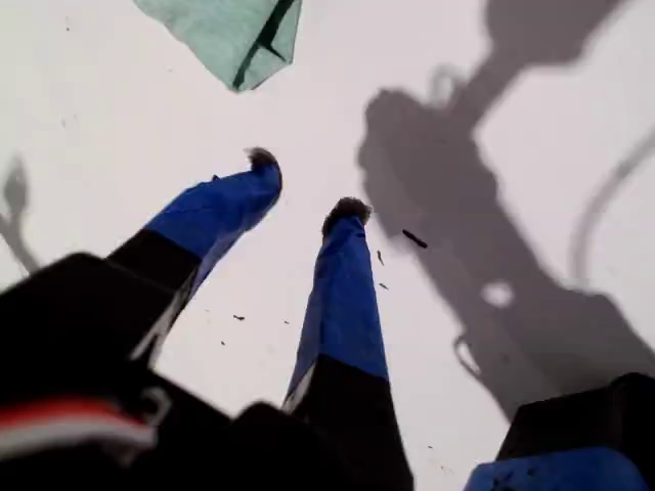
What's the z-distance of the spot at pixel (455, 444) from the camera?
11 in.
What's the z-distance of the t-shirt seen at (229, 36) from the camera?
12 in.
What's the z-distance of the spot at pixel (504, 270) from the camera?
10 in.
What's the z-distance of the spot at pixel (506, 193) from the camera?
9 in.
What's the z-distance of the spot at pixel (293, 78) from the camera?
12 in.
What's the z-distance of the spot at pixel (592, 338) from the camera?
9 in.
